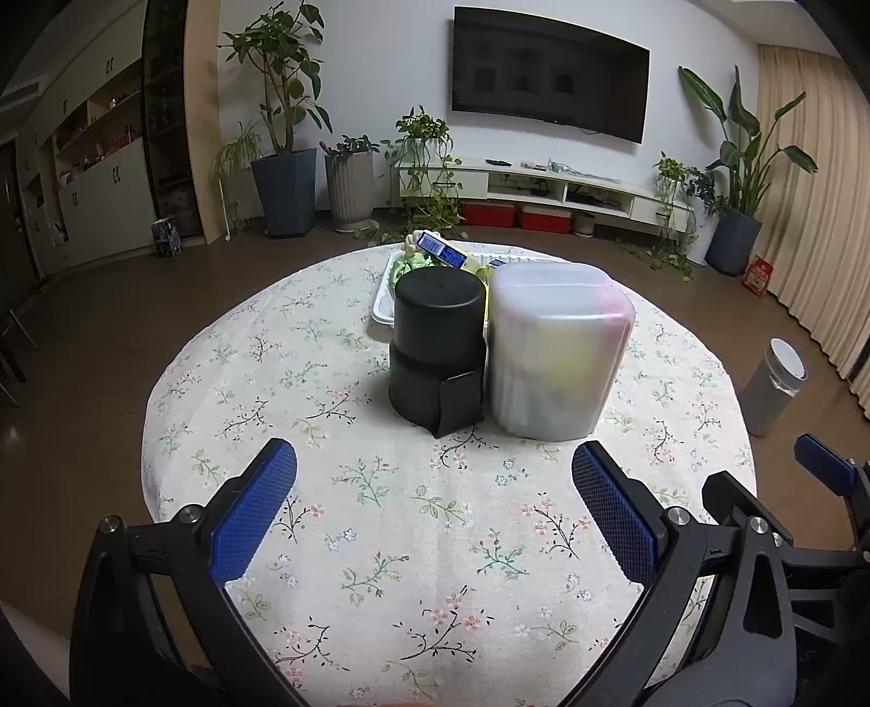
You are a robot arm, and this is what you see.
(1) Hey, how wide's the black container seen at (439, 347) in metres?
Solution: 0.075 meters
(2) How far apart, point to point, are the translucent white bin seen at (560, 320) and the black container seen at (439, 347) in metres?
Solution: 0.086 meters
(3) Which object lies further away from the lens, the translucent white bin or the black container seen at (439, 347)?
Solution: the black container
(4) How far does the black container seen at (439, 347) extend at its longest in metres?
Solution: 0.138 meters
